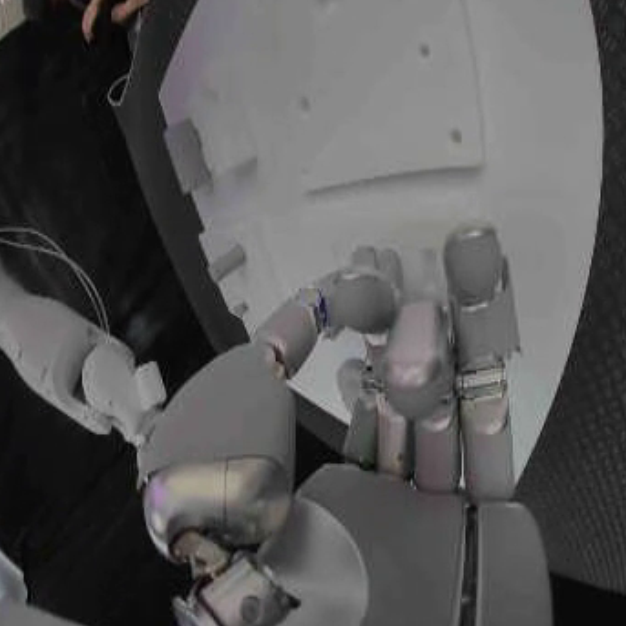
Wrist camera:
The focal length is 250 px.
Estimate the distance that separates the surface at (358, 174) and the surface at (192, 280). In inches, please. Approximately 18.4 in
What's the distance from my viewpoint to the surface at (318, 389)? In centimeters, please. Approximately 30.4 cm
